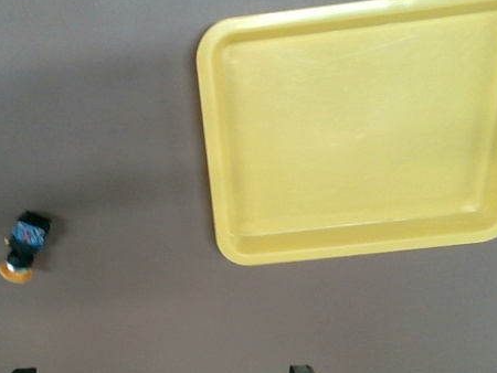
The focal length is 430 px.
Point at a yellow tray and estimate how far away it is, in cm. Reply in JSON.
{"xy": [356, 130], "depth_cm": 45.9}
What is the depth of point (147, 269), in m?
0.536
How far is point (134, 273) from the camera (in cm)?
53.9
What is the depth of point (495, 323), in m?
0.566
